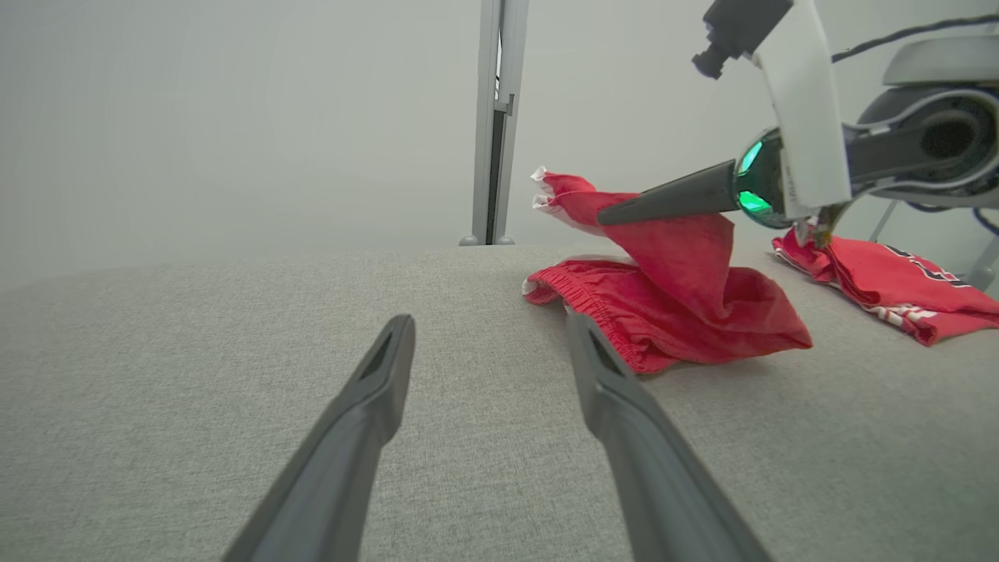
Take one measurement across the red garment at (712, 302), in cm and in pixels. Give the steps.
True size ≈ 17.4 cm
Opposite edges: (560, 262), (806, 327)
Apparent size = sqrt((806 - 560)^2 + (327 - 262)^2) = 254 px
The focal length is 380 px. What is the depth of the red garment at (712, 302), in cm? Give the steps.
Depth = focal length * true size / apparent size = 380 * 17.4 / 254 = 26.0 cm
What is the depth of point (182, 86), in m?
0.543
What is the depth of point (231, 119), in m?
0.580
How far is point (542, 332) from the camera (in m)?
0.295
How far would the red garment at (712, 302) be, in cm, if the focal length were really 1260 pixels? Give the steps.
Depth = focal length * true size / apparent size = 1260 * 17.4 / 254 = 86.3 cm
